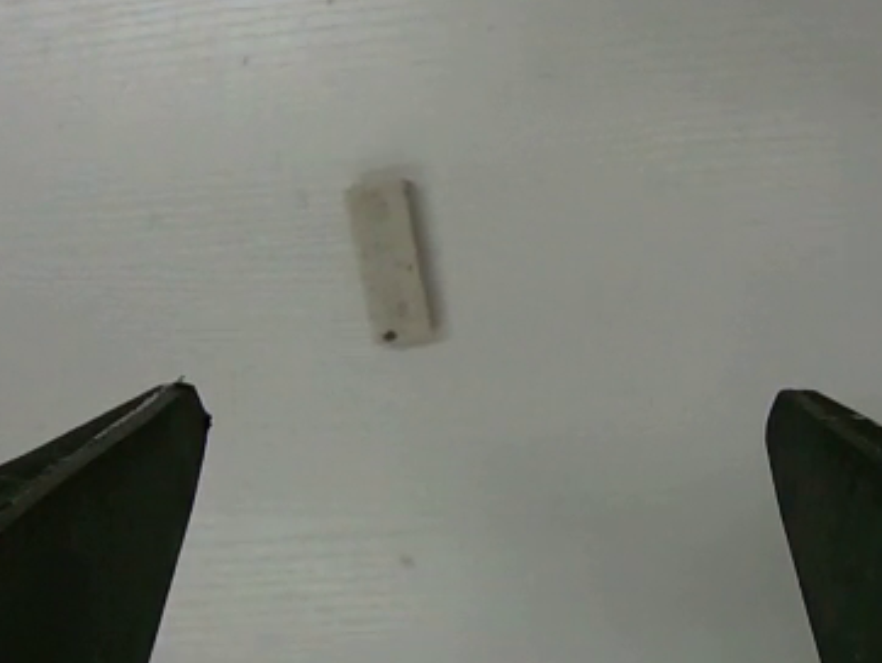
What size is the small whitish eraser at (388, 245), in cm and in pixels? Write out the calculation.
Real span: about 5.7 cm
Opposite edges: (376, 175), (405, 344)
Span in the image = sqrt((405 - 376)^2 + (344 - 175)^2) = 171 px
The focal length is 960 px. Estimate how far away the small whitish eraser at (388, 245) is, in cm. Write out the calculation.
Distance from the camera = focal length * real span / span in the image = 960 * 5.7 / 171 = 32.0 cm
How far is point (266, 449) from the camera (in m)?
0.34
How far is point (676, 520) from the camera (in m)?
0.33
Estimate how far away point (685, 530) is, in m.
0.33
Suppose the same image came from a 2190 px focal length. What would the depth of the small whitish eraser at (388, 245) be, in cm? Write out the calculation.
Distance from the camera = focal length * real span / span in the image = 2190 * 5.7 / 171 = 73.0 cm
